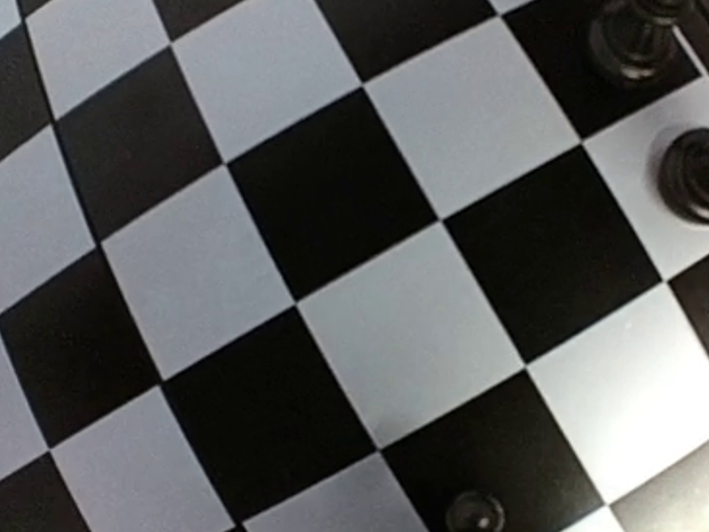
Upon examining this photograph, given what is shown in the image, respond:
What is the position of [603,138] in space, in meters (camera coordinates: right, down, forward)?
(0.048, -0.025, 0.119)

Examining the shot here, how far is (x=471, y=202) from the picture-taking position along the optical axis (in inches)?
4.79

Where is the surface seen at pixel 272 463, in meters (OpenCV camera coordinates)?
(-0.016, 0.038, 0.122)

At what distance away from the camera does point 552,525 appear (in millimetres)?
113

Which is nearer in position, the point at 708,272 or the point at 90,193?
the point at 708,272

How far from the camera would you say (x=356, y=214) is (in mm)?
125

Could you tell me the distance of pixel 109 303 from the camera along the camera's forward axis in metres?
0.13

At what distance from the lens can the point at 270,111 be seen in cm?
12.9

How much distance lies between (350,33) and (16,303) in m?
0.09

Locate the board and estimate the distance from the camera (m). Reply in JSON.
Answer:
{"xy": [323, 270], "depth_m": 0.124}

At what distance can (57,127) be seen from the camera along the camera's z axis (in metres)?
0.14

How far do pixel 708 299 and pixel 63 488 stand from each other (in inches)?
5.47

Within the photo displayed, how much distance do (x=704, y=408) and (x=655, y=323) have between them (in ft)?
0.07

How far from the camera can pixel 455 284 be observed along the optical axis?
12.0 centimetres

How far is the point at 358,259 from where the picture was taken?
12.4 centimetres

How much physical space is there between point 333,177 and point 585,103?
0.05 m
